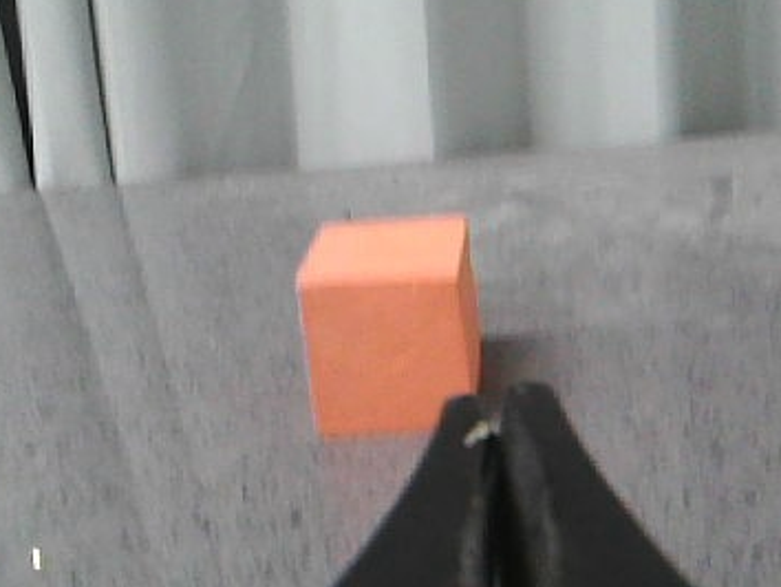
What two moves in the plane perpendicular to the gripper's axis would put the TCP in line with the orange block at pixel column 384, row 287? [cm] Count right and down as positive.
[-4.4, 10.3]

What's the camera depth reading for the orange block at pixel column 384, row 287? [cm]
38.8

